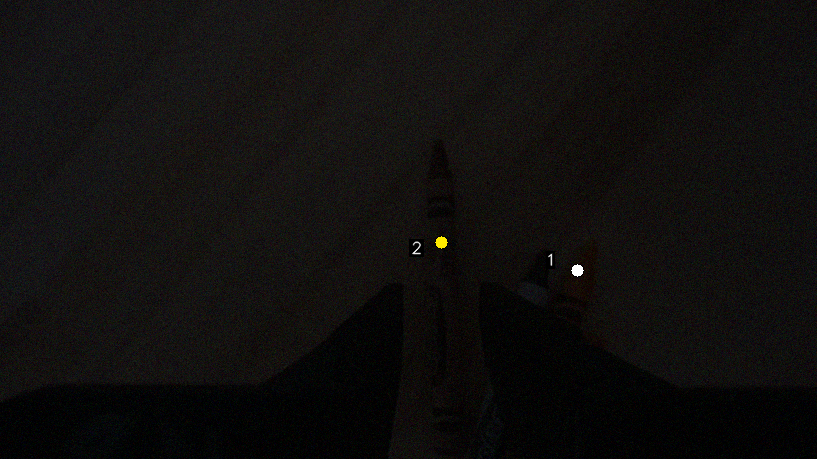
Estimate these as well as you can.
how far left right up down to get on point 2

0.1 inches left, 0.4 inches up

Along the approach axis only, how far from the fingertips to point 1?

0.5 inches

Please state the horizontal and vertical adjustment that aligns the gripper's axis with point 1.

1.5 inches right, 0.1 inches up

